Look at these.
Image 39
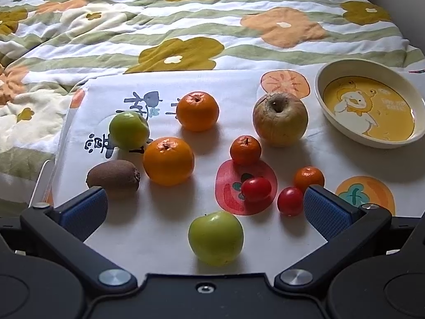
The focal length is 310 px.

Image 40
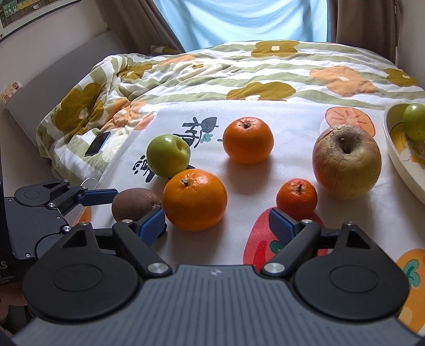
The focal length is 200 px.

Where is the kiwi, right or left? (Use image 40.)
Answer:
Left
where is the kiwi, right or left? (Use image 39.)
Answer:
Left
